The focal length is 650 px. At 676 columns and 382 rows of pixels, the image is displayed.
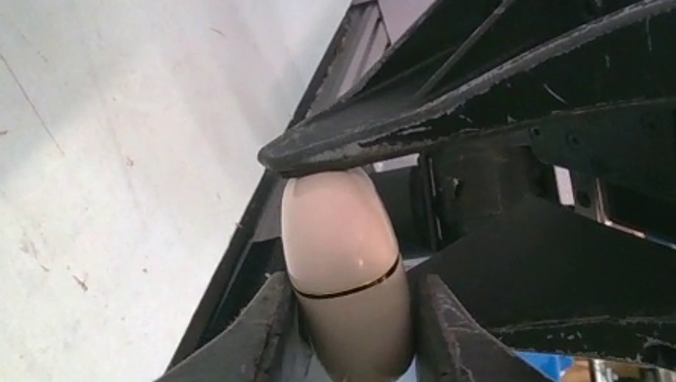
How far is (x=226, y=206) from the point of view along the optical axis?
0.34 meters

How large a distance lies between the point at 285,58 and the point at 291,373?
34.6cm

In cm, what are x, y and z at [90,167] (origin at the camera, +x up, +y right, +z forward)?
(0.9, -9.3, 25.1)

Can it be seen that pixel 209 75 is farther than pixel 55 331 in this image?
Yes

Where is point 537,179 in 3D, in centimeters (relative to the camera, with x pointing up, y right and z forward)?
(0.7, 11.8, 37.9)

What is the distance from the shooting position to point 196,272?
30.3 cm

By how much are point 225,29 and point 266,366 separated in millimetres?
307

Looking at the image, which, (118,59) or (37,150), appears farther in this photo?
(118,59)

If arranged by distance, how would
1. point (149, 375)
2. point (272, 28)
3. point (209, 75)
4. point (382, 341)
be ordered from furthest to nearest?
point (272, 28)
point (209, 75)
point (149, 375)
point (382, 341)

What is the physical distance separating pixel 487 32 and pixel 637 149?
1.89 inches

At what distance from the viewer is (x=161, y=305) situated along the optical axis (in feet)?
0.90

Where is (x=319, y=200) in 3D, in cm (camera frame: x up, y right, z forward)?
(-0.2, -0.3, 12.7)

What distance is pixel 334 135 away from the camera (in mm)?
137

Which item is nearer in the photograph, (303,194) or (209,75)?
(303,194)

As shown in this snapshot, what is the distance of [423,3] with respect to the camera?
675mm

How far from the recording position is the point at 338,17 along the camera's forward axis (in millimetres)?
565

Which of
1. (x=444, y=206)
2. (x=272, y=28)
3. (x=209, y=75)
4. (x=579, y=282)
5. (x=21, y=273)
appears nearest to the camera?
(x=579, y=282)

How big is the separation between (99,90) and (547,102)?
19.6 cm

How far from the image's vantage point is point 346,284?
120 mm

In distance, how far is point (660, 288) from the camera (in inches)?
5.60

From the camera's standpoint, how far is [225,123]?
13.93 inches

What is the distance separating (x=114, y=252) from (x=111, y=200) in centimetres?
2.0

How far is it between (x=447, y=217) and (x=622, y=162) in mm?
231
